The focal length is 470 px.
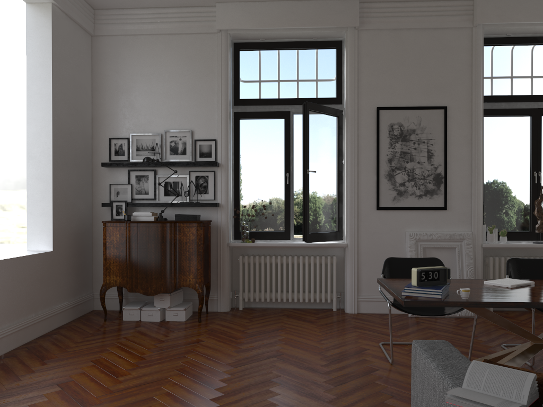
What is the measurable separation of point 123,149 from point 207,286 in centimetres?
212

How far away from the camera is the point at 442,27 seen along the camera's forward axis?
596 cm

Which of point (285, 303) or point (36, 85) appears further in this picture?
point (285, 303)

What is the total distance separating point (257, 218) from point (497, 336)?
322cm

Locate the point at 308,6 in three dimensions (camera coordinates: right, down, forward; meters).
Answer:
(0.47, -2.63, 5.94)

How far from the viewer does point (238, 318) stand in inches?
227

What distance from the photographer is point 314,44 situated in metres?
6.35

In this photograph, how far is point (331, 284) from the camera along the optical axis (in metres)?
6.48

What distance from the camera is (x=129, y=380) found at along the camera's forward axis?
12.1 ft

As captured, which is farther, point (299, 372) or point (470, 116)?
point (470, 116)

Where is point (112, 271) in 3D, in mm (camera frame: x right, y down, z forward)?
(-1901, 690, 5608)

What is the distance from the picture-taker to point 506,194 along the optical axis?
6.24 m

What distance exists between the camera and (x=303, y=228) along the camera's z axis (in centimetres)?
583

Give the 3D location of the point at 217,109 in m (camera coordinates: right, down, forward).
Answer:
(-0.71, -1.36, 6.17)

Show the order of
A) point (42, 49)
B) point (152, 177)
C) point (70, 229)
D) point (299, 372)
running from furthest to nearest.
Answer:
point (152, 177), point (70, 229), point (42, 49), point (299, 372)

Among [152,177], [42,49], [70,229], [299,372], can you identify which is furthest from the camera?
[152,177]

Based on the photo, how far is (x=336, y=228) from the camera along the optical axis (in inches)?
247

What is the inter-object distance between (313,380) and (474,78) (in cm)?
440

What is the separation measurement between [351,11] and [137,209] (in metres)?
3.74

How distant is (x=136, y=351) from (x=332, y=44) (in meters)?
4.56

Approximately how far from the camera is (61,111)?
215 inches

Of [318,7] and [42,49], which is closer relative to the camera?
[42,49]

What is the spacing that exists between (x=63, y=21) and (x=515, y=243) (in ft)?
20.3
